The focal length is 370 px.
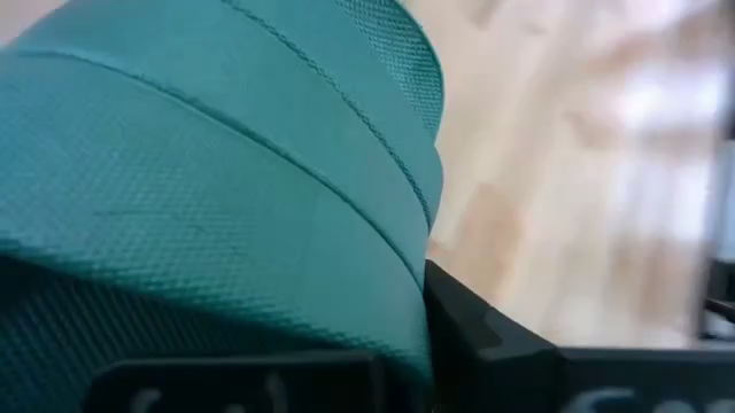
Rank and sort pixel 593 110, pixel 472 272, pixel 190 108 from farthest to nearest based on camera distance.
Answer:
1. pixel 593 110
2. pixel 472 272
3. pixel 190 108

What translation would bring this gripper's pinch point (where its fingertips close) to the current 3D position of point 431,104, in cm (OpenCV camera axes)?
(0.9, -5.1, 0.4)

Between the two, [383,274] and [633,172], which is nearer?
[383,274]

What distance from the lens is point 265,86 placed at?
0.227 feet

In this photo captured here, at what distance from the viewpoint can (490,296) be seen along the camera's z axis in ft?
0.672

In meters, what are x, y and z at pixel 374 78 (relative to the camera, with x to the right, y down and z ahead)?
(0.001, -0.033, 0.092)

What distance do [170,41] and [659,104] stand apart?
41.4cm

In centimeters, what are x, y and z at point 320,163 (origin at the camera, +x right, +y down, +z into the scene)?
(-0.9, -0.9, 7.0)

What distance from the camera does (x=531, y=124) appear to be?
23.8cm

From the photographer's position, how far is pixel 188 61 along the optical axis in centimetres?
6.3

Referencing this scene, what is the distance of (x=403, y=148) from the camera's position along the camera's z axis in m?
0.091

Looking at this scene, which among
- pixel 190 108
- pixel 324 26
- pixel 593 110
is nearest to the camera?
pixel 190 108

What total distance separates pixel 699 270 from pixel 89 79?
46.6cm

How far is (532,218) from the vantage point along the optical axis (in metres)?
0.229

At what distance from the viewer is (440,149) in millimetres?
196

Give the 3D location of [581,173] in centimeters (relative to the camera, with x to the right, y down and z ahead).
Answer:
(15.0, -2.6, 26.3)

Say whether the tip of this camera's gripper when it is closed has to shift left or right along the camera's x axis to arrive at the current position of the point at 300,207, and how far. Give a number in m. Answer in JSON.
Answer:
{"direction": "left", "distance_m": 0.022}

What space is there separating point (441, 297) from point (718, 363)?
4.7 centimetres

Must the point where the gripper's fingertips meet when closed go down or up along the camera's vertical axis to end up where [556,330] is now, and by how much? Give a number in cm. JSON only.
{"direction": "down", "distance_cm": 5.7}

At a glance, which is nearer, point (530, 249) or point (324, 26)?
point (324, 26)

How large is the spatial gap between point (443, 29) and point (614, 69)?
18.8 centimetres

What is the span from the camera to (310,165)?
0.223 feet

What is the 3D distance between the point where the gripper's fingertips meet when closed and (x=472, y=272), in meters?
0.101

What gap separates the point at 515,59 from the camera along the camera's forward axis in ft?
0.773

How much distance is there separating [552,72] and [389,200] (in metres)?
0.234

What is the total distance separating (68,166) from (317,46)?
0.171ft

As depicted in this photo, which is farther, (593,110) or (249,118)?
(593,110)
